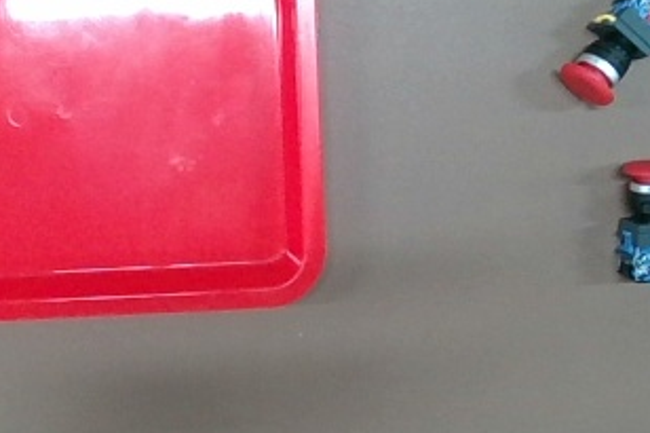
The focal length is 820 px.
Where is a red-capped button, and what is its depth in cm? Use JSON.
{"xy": [579, 77], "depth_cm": 51.1}
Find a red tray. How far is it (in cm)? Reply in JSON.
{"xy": [53, 89], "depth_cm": 53.3}
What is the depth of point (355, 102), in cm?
53.8
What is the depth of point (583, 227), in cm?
55.5
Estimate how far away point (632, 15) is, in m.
0.503
